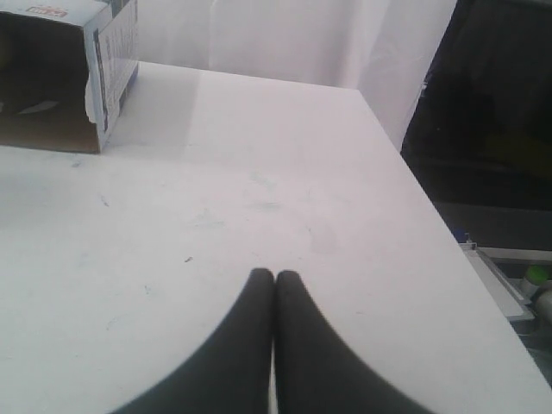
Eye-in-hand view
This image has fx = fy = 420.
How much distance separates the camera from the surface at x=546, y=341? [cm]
118.7cm
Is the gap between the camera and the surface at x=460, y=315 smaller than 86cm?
yes
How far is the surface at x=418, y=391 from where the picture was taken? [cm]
28.9cm
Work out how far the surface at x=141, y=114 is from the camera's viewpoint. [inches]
23.0in
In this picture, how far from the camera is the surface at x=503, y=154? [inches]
84.9in
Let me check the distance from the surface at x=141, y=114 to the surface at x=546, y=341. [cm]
122.9cm
